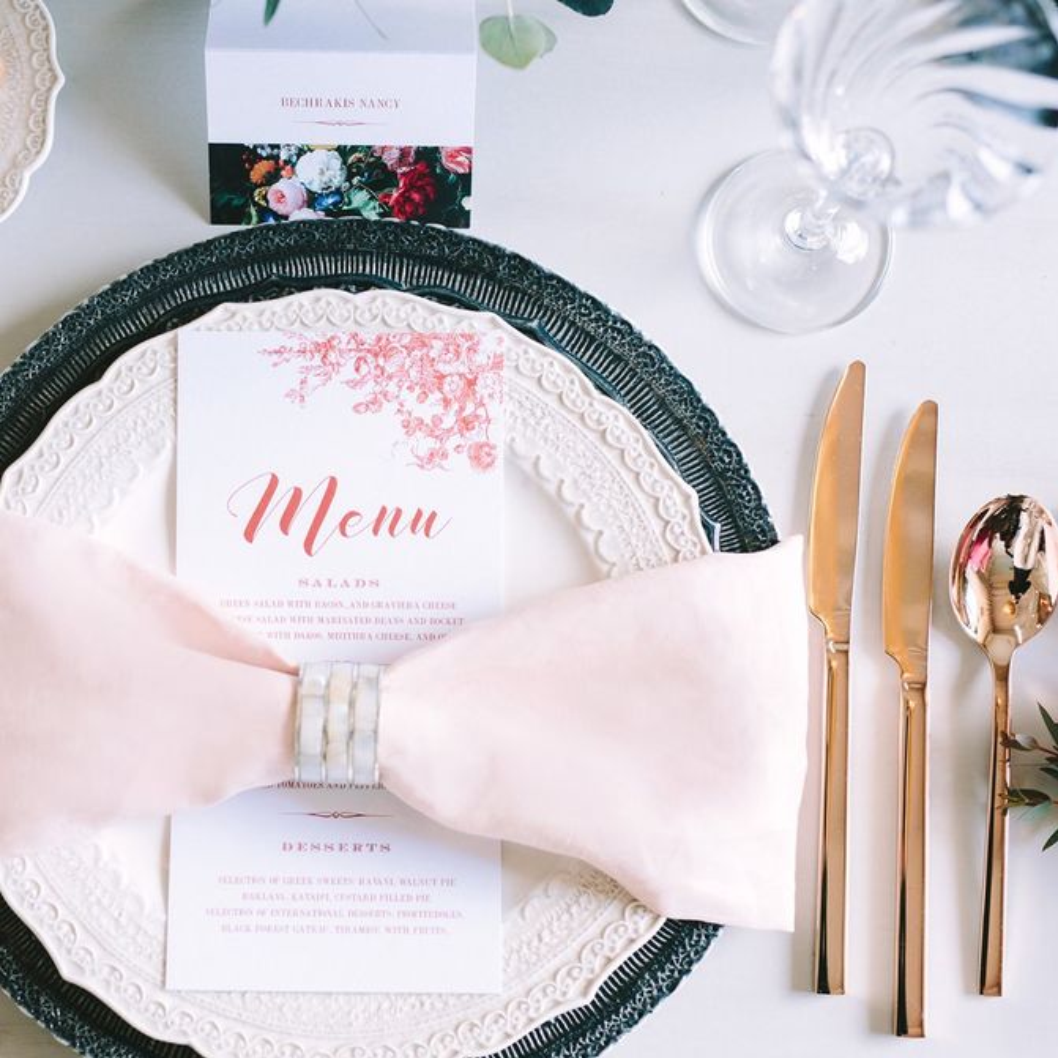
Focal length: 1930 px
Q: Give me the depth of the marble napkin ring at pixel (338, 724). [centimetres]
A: 63.0
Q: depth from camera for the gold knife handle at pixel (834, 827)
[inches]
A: 26.8
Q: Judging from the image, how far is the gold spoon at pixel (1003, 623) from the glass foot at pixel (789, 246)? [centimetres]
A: 15.7
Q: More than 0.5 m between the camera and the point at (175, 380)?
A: yes
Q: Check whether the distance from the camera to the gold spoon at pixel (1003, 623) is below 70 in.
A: yes
